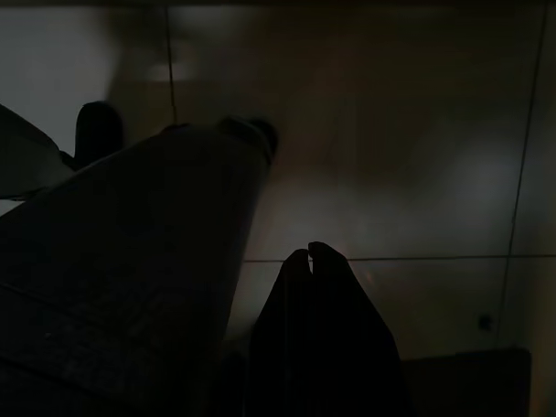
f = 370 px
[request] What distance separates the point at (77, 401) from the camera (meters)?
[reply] 0.079m.
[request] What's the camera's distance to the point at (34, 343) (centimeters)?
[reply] 8.4cm.
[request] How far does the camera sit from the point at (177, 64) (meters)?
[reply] 0.545m.
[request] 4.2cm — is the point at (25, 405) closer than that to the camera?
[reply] No.
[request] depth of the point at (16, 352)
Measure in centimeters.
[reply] 8.1cm.
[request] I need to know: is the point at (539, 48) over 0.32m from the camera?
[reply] Yes.
